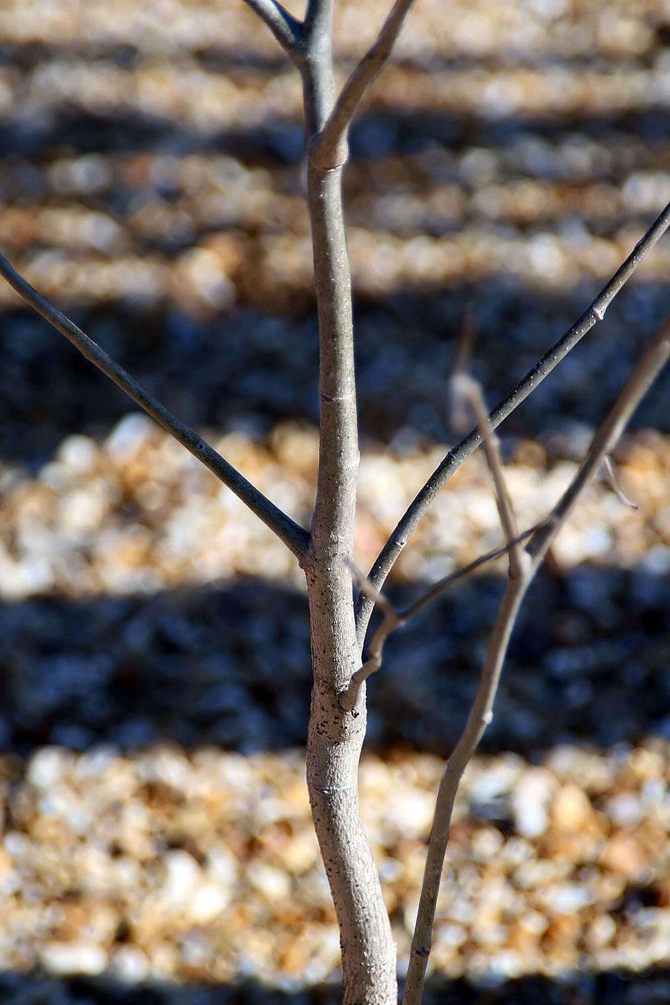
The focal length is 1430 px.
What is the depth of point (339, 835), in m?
0.674
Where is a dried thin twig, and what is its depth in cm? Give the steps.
Position in the image: (412, 610)
Edges: (340, 695), (541, 524)
Apparent span = sqrt((541 - 340)**2 + (695 - 524)**2) = 264 px
True span ~ 10.1 cm
Depth = focal length * true span / apparent span = 1430 * 10.1 / 264 = 54.7 cm
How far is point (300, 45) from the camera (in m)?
0.567
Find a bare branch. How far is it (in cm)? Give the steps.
Position in the image: (494, 465)
Edges: (466, 375), (518, 574)
Apparent span = sqrt((518 - 466)**2 + (574 - 375)**2) = 206 px
True span ~ 7.5 cm
Depth = focal length * true span / apparent span = 1430 * 7.5 / 206 = 52.1 cm
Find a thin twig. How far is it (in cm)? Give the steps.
Position in the image: (454, 782)
Edges: (403, 1002), (526, 565)
Apparent span = sqrt((526 - 403)**2 + (1002 - 565)**2) = 454 px
True span ~ 18.7 cm
Depth = focal length * true span / apparent span = 1430 * 18.7 / 454 = 58.9 cm
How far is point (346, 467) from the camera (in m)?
0.622
